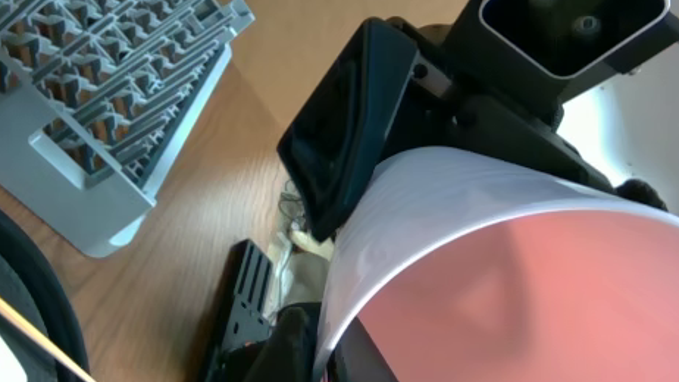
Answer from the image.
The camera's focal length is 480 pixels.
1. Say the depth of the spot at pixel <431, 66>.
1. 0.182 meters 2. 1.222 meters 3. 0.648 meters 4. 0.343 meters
1
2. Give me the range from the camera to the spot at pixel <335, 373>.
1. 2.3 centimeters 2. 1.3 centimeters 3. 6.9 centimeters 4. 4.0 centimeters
3
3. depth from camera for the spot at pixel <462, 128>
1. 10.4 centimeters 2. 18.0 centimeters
2
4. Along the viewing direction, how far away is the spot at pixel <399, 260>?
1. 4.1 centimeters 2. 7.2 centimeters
2
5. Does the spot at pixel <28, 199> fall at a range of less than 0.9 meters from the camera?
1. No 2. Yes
2
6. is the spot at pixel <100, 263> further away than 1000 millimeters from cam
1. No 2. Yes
1
